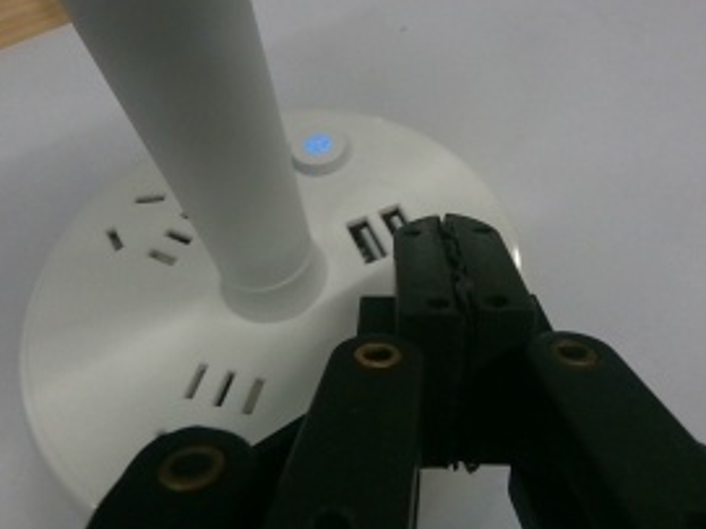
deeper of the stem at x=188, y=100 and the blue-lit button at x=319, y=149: blue-lit button
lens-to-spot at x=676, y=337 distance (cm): 14.4
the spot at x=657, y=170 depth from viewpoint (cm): 17.5
